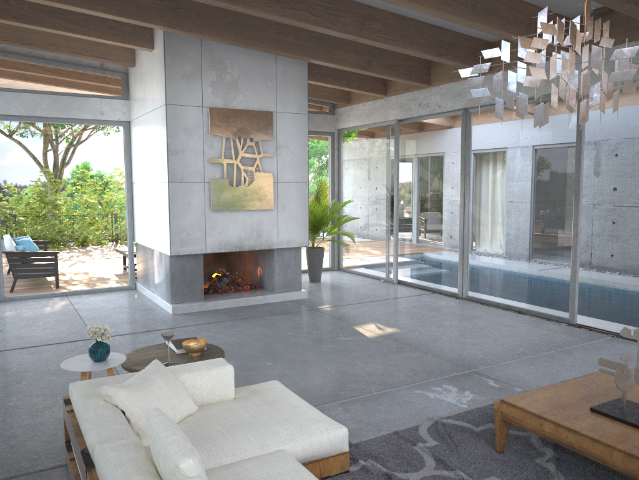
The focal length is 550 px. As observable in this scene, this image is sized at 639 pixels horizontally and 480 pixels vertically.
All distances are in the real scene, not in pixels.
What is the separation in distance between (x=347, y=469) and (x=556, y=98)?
226 cm

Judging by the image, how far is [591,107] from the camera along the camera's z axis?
2399 millimetres

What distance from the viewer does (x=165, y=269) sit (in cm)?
747

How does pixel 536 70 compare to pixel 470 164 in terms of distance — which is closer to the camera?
pixel 536 70

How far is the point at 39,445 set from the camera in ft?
11.7

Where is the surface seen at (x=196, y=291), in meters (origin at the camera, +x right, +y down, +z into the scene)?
(-1.66, 0.69, 7.47)

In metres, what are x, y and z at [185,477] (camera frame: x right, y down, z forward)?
(-0.49, 0.86, 2.01)

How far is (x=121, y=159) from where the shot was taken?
8770mm

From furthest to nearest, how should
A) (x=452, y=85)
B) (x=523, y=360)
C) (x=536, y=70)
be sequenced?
(x=452, y=85) > (x=523, y=360) > (x=536, y=70)

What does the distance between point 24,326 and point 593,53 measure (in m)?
6.59

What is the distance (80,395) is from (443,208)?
6388mm

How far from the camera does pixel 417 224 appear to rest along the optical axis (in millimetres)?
8960

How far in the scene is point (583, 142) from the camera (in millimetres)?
6391

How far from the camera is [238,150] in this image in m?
7.43

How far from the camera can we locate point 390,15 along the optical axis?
639cm

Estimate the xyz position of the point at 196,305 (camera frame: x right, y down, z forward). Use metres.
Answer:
(-1.63, 0.87, 7.35)

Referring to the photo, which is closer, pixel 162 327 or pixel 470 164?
pixel 162 327

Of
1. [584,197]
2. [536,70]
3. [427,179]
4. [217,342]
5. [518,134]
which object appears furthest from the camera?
[584,197]

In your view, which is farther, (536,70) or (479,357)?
(479,357)

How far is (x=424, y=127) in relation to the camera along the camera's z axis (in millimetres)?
8686

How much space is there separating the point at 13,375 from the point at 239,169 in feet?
12.2

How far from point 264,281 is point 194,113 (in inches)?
106

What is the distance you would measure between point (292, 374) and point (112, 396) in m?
2.17
